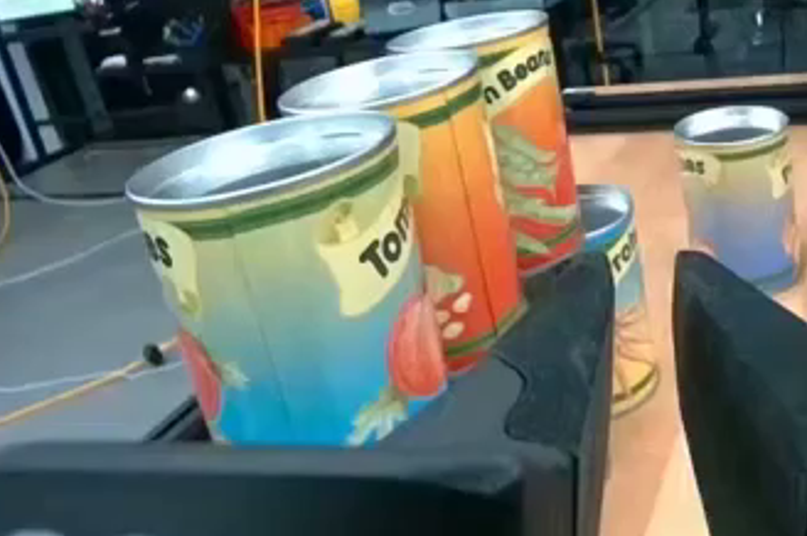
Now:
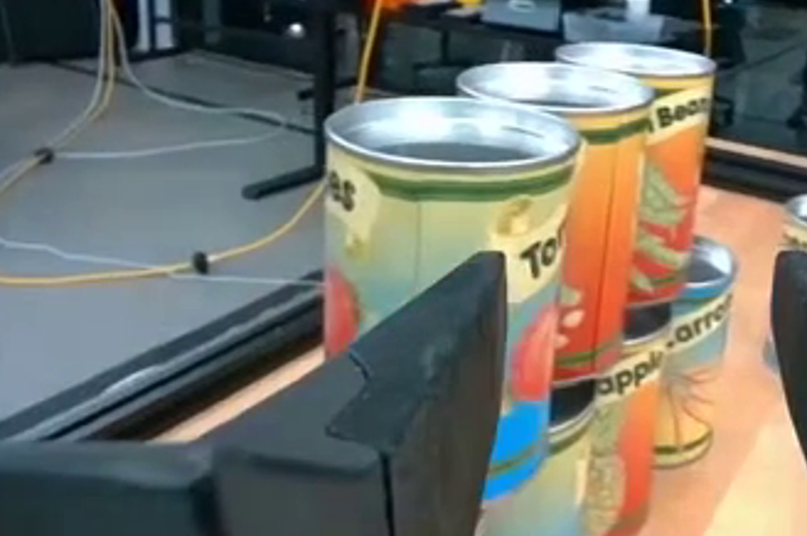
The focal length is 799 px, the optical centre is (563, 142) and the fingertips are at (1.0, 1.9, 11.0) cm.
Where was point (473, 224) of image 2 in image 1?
[296, 243]
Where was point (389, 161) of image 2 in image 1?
[190, 204]
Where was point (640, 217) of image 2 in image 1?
[510, 184]
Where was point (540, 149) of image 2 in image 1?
[356, 148]
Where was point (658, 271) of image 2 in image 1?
[548, 231]
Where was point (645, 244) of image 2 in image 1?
[526, 209]
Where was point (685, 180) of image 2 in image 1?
[549, 136]
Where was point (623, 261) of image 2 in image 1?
[500, 232]
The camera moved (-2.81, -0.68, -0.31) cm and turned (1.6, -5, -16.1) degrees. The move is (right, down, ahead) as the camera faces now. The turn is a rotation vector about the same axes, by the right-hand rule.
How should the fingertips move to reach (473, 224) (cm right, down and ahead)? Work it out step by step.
In image 1: (296, 243)
Lens distortion: small
Corrected for the turn = (296, 243) rotated by (-1.6, 5, 16.1) degrees = (350, 196)
Parallax in x = 350 - 473 = -123 px
Pixels from centre = 350 - 563 = -213 px
Depth = (focal length * move right - pixels from centre * move ahead) / parallax = (799 * (-2.81) - (-213) * (-0.31)) / (-123) = (-2245.19 - 66.03) / (-123) = -2311.22 / (-123) = 18.8 cm
Right of the camera = (x - centre x) * depth / focal length = (473 - 563) * 18.8 / 799 = -2.1 cm
Down from the camera = (y - centre y) * depth / focal length = (224 - 142) * 18.8 / 799 = 1.9 cm
From the fingertips = (right, down, depth) - fingertips = (-2.1, 1.9, 18.8) - (1.0, 1.9, 11.0) = (-3.1, 0.0, 7.8) cm
Would closing now pinch that exact spot? no
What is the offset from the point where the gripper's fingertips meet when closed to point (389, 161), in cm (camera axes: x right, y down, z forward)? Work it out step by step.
In image 1: (190, 204)
Lens distortion: small
Corrected for the turn = (190, 204) rotated by (-1.6, 5, 16.1) degrees = (265, 131)
Parallax in x = 265 - 389 = -124 px
Pixels from centre = 265 - 563 = -298 px
Depth = (focal length * move right - pixels from centre * move ahead) / parallax = (799 * (-2.81) - (-298) * (-0.31)) / (-124) = (-2245.19 - 92.38) / (-124) = -2337.57 / (-124) = 18.9 cm
Right of the camera = (x - centre x) * depth / focal length = (389 - 563) * 18.9 / 799 = -4.1 cm
Down from the camera = (y - centre y) * depth / focal length = (161 - 142) * 18.9 / 799 = 0.4 cm
From the fingertips = (right, down, depth) - fingertips = (-4.1, 0.4, 18.9) - (1.0, 1.9, 11.0) = (-5.1, -1.5, 7.9) cm
Would closing now pinch that exact spot? no
